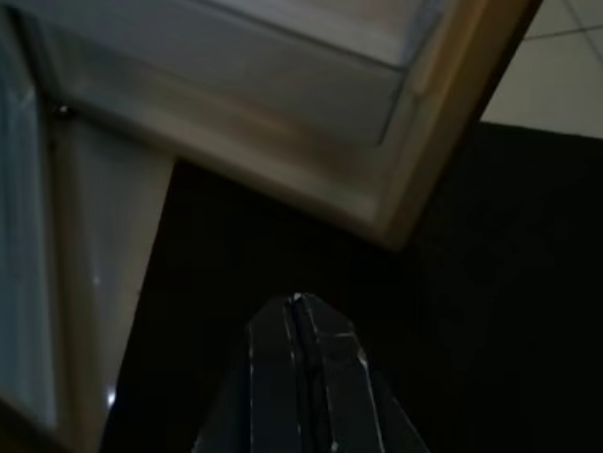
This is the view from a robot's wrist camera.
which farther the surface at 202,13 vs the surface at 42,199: surface at 42,199
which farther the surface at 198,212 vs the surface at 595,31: surface at 595,31
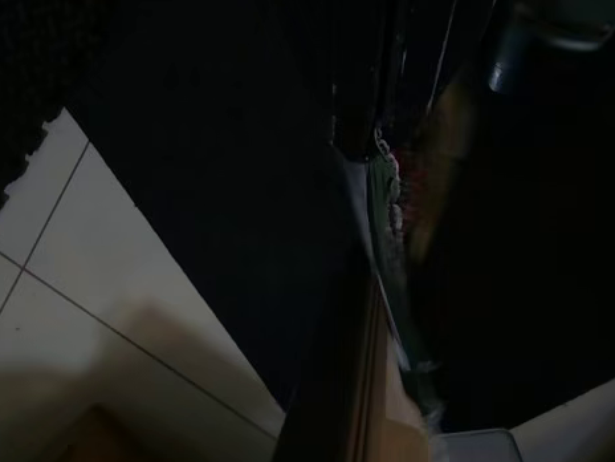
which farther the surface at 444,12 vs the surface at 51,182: surface at 51,182
